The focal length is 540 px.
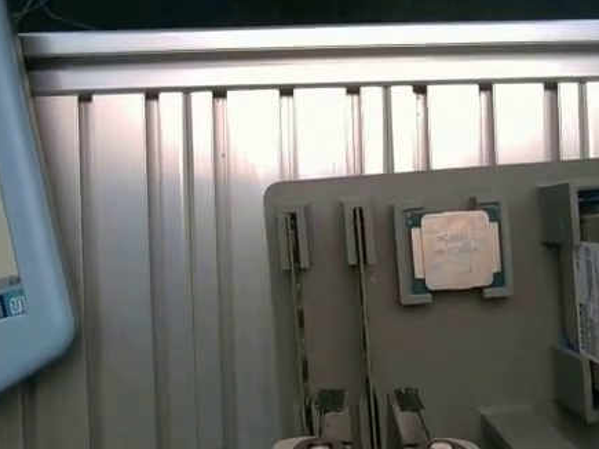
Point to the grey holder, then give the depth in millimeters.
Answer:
(475, 354), 310 millimeters

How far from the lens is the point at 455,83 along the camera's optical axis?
323mm

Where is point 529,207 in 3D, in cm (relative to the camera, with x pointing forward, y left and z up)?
(31.0, -13.5, 1.0)

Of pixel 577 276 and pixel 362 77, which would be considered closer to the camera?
pixel 577 276

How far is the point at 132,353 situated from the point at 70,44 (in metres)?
0.19

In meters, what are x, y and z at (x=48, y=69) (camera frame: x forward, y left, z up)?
(0.335, 0.150, 0.093)

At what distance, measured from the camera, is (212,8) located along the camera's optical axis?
3.798 ft

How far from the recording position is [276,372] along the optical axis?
1.054ft

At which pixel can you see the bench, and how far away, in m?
(172, 302), 0.328 m

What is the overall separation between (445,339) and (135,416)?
18.8 centimetres

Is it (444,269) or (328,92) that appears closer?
(444,269)

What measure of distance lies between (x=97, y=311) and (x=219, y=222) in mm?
89

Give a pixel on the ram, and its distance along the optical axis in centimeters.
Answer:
(364, 302), 30.4 centimeters

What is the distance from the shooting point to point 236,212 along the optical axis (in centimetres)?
32.6

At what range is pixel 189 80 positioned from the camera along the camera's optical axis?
0.33m

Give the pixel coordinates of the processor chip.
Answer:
(457, 248)

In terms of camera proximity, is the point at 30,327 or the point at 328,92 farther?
the point at 328,92

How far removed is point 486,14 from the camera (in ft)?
3.70

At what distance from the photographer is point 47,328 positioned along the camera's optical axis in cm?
29.5

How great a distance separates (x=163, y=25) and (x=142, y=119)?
928 millimetres

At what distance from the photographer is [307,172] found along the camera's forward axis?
325 mm
